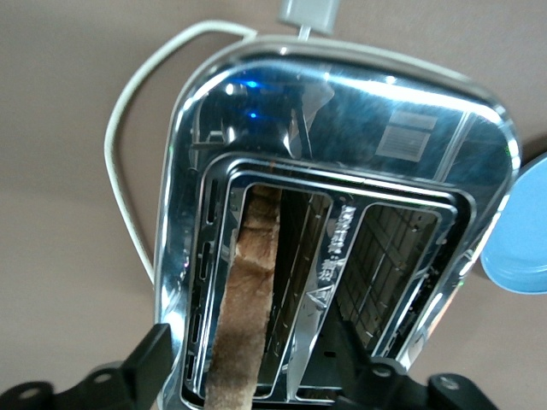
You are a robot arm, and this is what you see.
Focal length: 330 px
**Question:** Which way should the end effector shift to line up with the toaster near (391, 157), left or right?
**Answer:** Right

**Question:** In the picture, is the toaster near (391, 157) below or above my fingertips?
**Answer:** Above

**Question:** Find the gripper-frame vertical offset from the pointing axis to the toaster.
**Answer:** 0.085 metres up

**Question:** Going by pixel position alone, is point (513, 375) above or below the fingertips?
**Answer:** Below

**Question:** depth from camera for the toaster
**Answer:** About 0.129 metres

